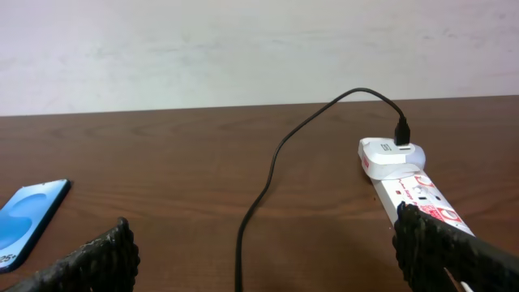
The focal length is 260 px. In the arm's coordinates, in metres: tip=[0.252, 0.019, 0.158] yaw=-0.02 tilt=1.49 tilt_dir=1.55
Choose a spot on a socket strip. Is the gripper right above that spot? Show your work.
Socket strip: at (422, 195)
Going straight down, the gripper lands: below the picture
Gap right in the picture ≈ 0.180 m
Gap up in the picture ≈ 0.169 m
Picture right, in the arm's axes = (cos(yaw), sin(yaw)) = (cos(-0.02), sin(-0.02)) = (1.000, -0.020)
Picture up, in the arm's axes = (-sin(yaw), cos(yaw)) = (0.020, 1.000)
Move = gap right × picture right + gap up × picture up = 0.180 × (1.000, -0.020) + 0.169 × (0.020, 1.000) = (0.183, 0.165) m
Target = tip + move = (0.252, 0.019) + (0.183, 0.165) = (0.435, 0.184) m
Distance to move = √(0.183² + 0.165²) = 0.246 m
Lined up (within 0.02 m)? 0.246 ≥ 0.02, so no
